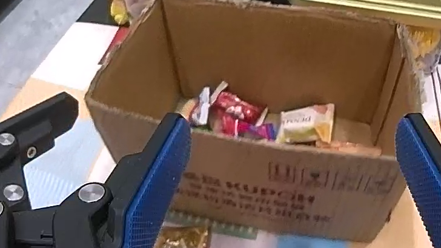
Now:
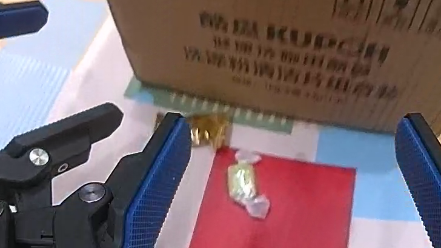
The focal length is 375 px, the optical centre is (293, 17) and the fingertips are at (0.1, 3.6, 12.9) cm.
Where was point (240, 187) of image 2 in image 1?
out of view
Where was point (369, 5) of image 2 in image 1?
[293, 175]
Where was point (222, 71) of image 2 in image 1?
[198, 200]
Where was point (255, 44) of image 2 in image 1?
[220, 189]
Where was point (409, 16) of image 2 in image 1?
[323, 181]
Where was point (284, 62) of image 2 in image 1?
[242, 200]
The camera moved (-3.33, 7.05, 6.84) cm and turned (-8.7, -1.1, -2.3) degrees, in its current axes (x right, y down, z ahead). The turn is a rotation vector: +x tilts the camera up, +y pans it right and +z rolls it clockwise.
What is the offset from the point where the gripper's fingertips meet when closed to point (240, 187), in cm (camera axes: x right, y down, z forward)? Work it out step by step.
In image 1: out of view, so can't triangulate
Estimated depth ≈ 21.2 cm
Right of the camera ≈ -3.3 cm
Down from the camera ≈ 10.5 cm
From the fingertips = (right, down, depth) - fingertips = (-3.3, 10.5, 21.2) - (0.1, 3.6, 12.9) = (-3.4, 6.9, 8.3) cm
Would closing now pinch that exact spot? no
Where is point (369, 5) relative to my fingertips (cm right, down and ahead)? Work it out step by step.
In image 1: (293, 175)
Lens distortion: too large to triangulate
Estimated depth ≈ 16.7 cm
Right of the camera = (x - centre x) * depth / focal length = (369 - 293) * 16.7 / 375 = 3.4 cm
Down from the camera = (y - centre y) * depth / focal length = (5 - 17) * 16.7 / 375 = -0.5 cm
From the fingertips = (right, down, depth) - fingertips = (3.4, -0.5, 16.7) - (0.1, 3.6, 12.9) = (3.3, -4.1, 3.8) cm
Would closing now pinch that exact spot? no
